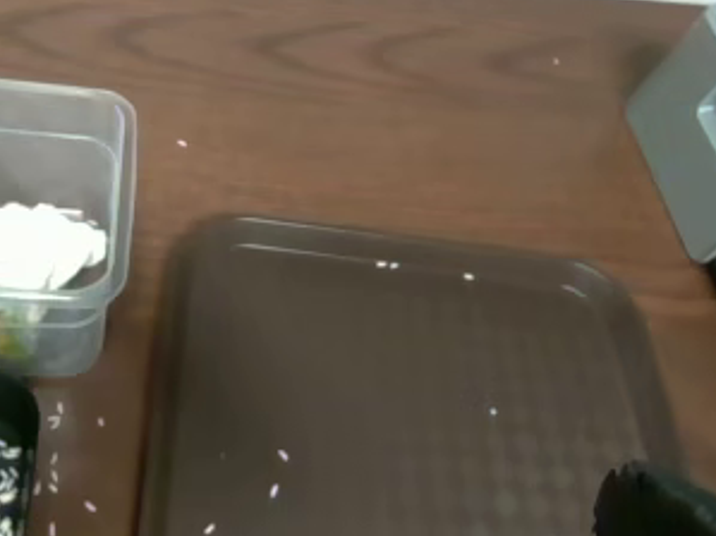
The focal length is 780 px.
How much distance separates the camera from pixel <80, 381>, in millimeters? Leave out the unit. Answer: 405
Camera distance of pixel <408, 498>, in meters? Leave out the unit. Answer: 0.424
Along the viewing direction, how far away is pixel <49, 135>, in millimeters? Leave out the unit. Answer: 403
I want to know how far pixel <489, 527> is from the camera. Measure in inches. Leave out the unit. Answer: 16.9
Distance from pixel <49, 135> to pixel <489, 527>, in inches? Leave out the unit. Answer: 12.4
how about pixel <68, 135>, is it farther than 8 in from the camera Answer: Yes
